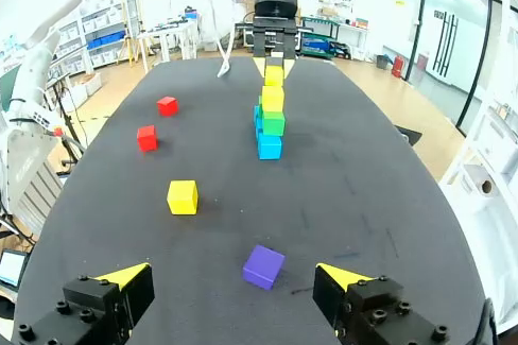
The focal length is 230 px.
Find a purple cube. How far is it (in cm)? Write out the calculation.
Location: (264, 266)
Opposite edges: (247, 259), (278, 274)
Span in the image = √((278 - 247)² + (274 - 259)²) = 34 px
Real span ≈ 3.1 cm
Depth = focal length · real span / span in the image = 230 · 3.1 / 34 = 21.0 cm
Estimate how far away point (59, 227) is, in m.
0.25
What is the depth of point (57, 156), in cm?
153.8
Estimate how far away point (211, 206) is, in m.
0.28
